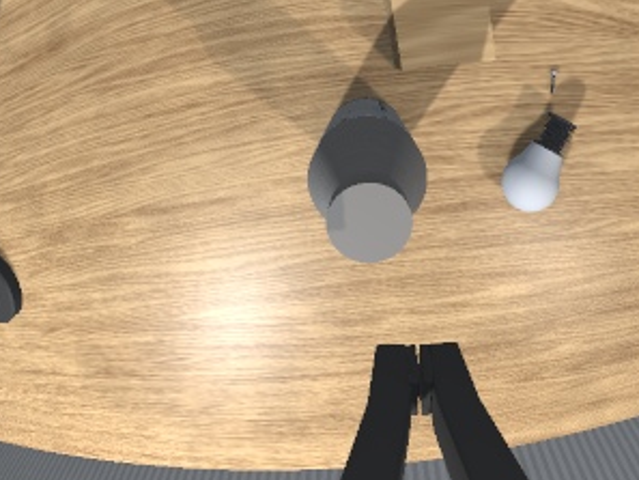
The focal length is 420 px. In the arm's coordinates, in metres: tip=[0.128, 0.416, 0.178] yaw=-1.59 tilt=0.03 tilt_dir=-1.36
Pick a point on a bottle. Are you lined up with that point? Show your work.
Bottle: at (366, 201)
Spot straight below the gripper: (382, 166)
Offset right in the image ≈ -0.013 m
Offset up in the image ≈ 0.035 m (measured in the arm's xy plane; from this camera angle, the point appears below the landing spot)
Image right, in the arm's axes = (cos(yaw), sin(yaw)) = (cos(-1.59), sin(-1.59)) = (-0.019, -1.000)
Image up, in the arm's axes = (-sin(yaw), cos(yaw)) = (1.000, -0.019)
Move = offset right · image right + offset up · image up = -0.013 · (-0.019, -1.000) + 0.035 · (1.000, -0.019) = (0.035, 0.012) m
Target = tip + move = (0.128, 0.416) + (0.035, 0.012) = (0.163, 0.428) m
Length of the move = √(0.035² + 0.012²) = 0.037 m
Lined up (within 0.02 m)? 0.037 ≥ 0.02, so no
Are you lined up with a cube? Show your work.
Cube: at (437, 18)
Spot straight below the gripper: (382, 166)
Offset right in the image ≈ 0.032 m
Offset up in the image ≈ 0.107 m
Image right, in the arm's axes = (cos(yaw), sin(yaw)) = (cos(-1.59), sin(-1.59)) = (-0.019, -1.000)
Image up, in the arm's axes = (-sin(yaw), cos(yaw)) = (1.000, -0.019)
Move = offset right · image right + offset up · image up = 0.032 · (-0.019, -1.000) + 0.107 · (1.000, -0.019) = (0.106, -0.034) m
Target = tip + move = (0.128, 0.416) + (0.106, -0.034) = (0.234, 0.382) m
Length of the move = √(0.106² + (-0.034)²) = 0.111 m
Lined up (within 0.02 m)? 0.111 ≥ 0.02, so no
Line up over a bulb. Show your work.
Bulb: at (538, 166)
Spot straight below the gripper: (382, 166)
Offset right in the image ≈ 0.110 m
Offset up in the image ≈ 0.010 m
Image right, in the arm's axes = (cos(yaw), sin(yaw)) = (cos(-1.59), sin(-1.59)) = (-0.019, -1.000)
Image up, in the arm's axes = (-sin(yaw), cos(yaw)) = (1.000, -0.019)
Move = offset right · image right + offset up · image up = 0.110 · (-0.019, -1.000) + 0.010 · (1.000, -0.019) = (0.008, -0.110) m
Target = tip + move = (0.128, 0.416) + (0.008, -0.110) = (0.136, 0.306) m
Length of the move = √(0.008² + (-0.110)²) = 0.110 m
Already lined up (within 0.02 m)? 0.110 ≥ 0.02, so no
